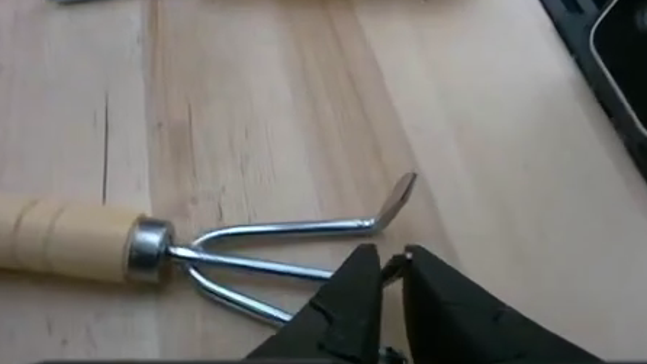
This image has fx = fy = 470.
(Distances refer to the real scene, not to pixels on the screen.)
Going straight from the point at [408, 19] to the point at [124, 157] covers 4 inches.
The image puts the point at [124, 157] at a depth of 5 inches.
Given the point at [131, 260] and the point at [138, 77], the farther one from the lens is the point at [138, 77].
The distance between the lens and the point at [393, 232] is 5 inches.
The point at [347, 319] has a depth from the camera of 3 inches.
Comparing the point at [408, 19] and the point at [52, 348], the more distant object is the point at [408, 19].
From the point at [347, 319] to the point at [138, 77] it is 4 inches.
